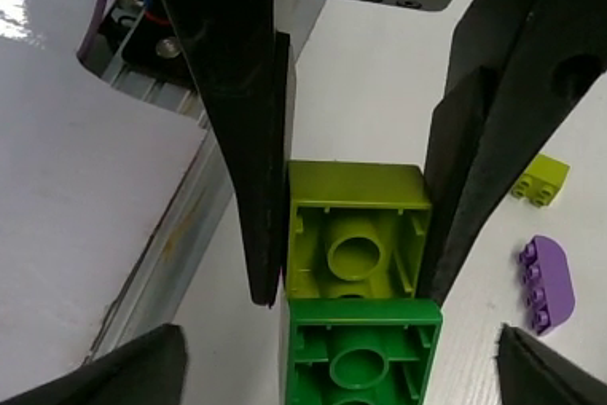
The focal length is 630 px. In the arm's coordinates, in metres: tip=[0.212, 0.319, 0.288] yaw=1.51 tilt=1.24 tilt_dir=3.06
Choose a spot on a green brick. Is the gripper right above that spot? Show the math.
Green brick: pixel (360, 216)
Where the gripper would land: (340, 341)
Error right in the picture ≈ 0.004 m
Error up in the picture ≈ 0.025 m
Picture right, in the arm's axes = (cos(yaw), sin(yaw)) = (cos(1.51), sin(1.51)) = (0.061, 0.998)
Picture up, in the arm's axes = (-sin(yaw), cos(yaw)) = (-0.998, 0.061)
Move = error right × picture right + error up × picture up = 0.004 × (0.061, 0.998) + 0.025 × (-0.998, 0.061) = (-0.025, 0.006) m
Goal = tip + move = (0.212, 0.319) + (-0.025, 0.006) = (0.187, 0.325) m
Length of the move = √((-0.025)² + 0.006²) = 0.026 m
Lined up (within 0.02 m)? 0.026 ≥ 0.02, so no
